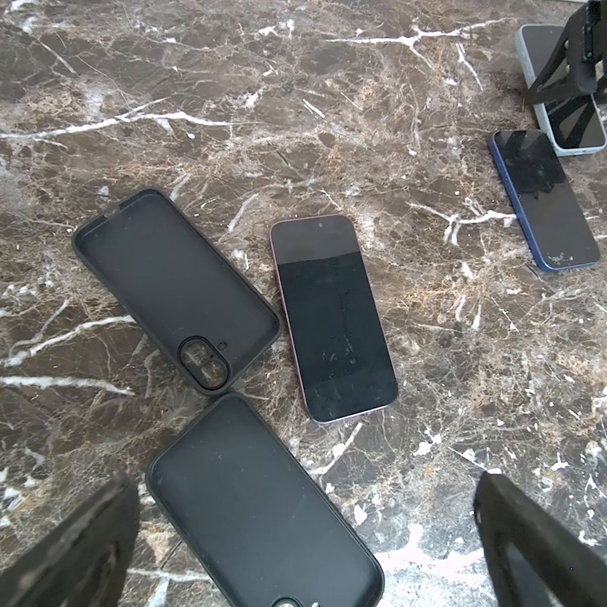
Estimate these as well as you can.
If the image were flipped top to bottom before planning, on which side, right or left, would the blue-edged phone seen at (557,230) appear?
right
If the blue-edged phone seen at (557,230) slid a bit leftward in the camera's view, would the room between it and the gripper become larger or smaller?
smaller
